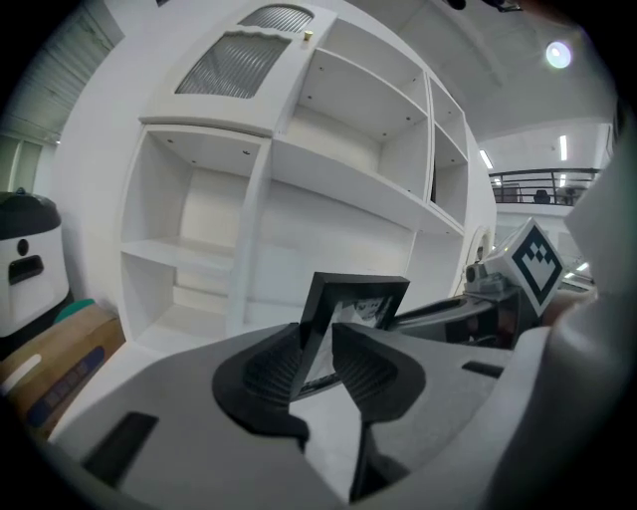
Guess how far the surface at (x=346, y=214) is from the lens. (Unit: cm) About 55.9 cm.
How far is the surface at (x=351, y=180) to the surface at (x=341, y=132)? (Unit: cm) Just about 33.5 cm.
From where this photo was taken, how far away is the surface at (x=341, y=132)? (Unit: cm) It's 49.3 cm away.
Seen from the camera, which is farther off, the surface at (x=230, y=233) or the surface at (x=351, y=180)? The surface at (x=230, y=233) is deeper.
